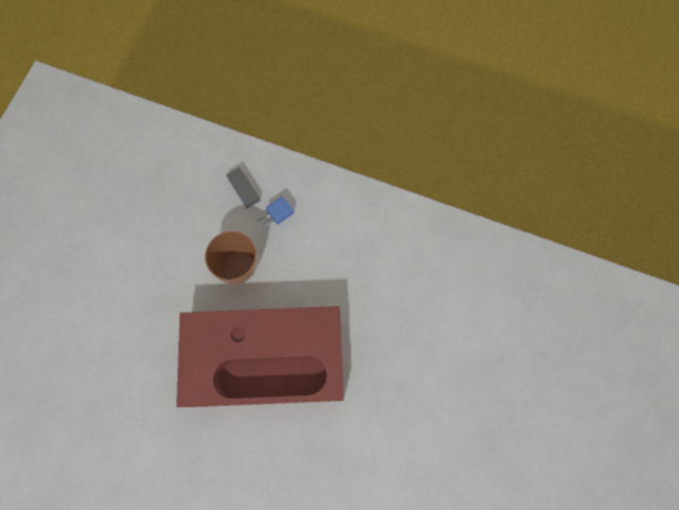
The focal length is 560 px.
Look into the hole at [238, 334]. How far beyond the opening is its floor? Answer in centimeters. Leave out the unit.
0.5
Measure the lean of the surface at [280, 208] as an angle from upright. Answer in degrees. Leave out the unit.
88
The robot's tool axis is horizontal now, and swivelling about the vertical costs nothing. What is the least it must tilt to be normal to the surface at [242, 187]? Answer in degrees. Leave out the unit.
90
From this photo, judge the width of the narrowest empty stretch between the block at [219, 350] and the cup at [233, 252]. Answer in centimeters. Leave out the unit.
3.5
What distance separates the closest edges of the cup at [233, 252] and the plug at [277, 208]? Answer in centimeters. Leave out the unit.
3.3
